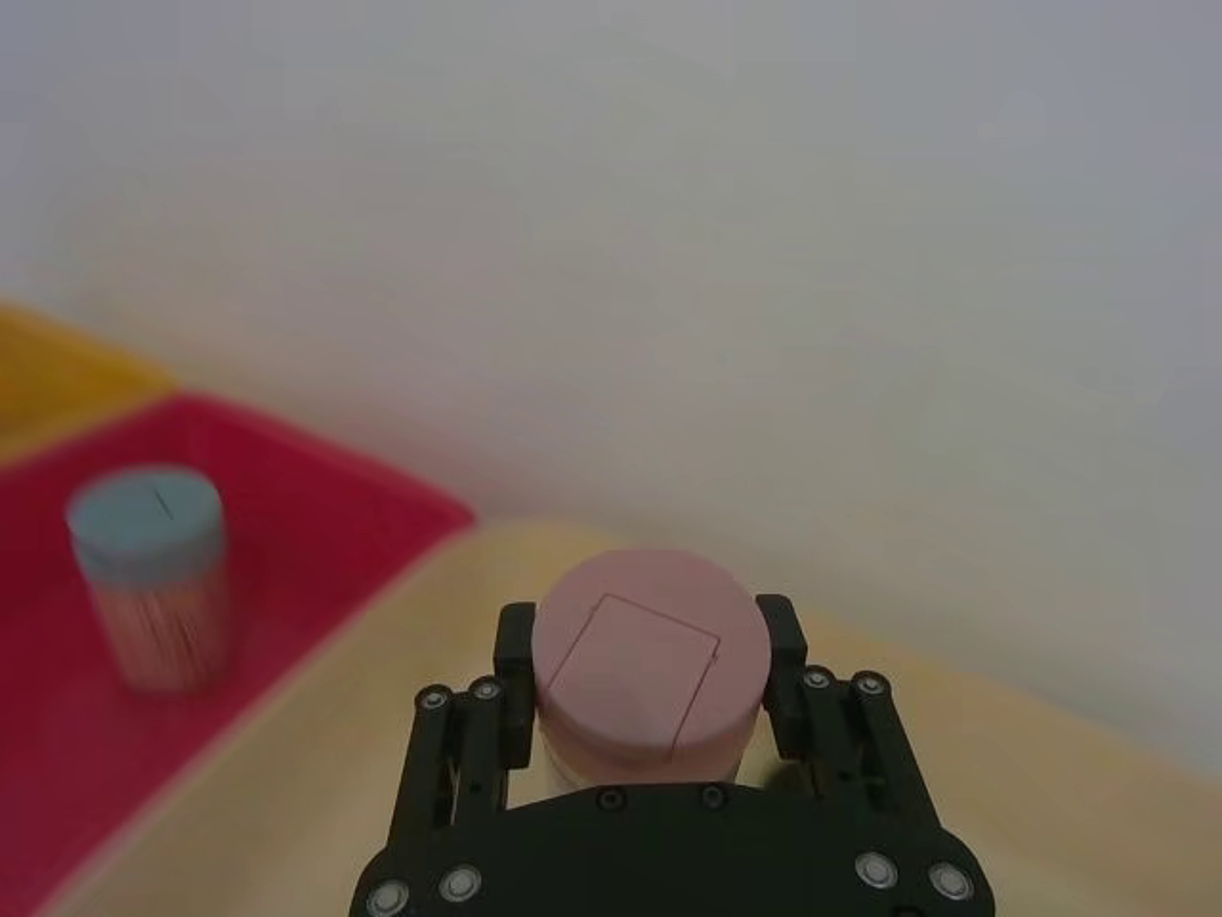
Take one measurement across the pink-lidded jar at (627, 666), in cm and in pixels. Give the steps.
Actual size ≈ 4.6 cm
Edge pixels: (535, 670), (770, 661)
Apparent size = √((770 − 535)² + (670 − 661)²) = 235 px
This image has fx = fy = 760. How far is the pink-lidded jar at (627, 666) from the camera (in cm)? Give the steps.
Distance = focal length × actual size ÷ apparent size = 760 × 4.6 ÷ 235 = 14.9 cm
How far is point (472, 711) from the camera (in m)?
0.143
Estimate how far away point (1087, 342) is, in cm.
27.0
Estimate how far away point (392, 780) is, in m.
0.296
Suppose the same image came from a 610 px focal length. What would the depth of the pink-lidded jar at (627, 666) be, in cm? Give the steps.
Distance = focal length × actual size ÷ apparent size = 610 × 4.6 ÷ 235 = 11.9 cm
